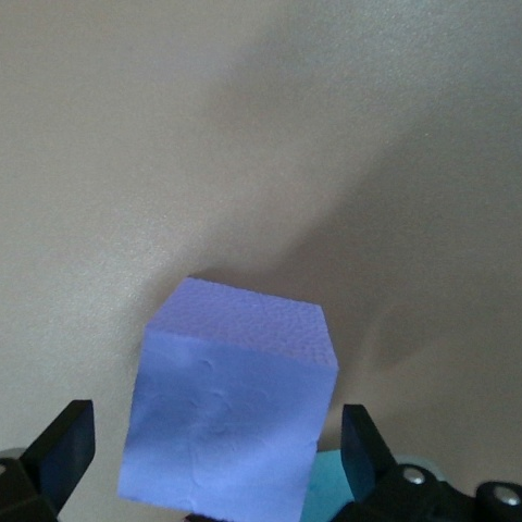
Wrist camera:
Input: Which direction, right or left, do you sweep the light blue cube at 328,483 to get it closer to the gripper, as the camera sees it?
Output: left
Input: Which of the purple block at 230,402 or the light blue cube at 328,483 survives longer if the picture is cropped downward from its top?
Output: the light blue cube
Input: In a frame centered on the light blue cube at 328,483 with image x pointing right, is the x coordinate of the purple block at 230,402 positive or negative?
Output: negative
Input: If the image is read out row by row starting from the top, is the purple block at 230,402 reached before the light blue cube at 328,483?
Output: yes
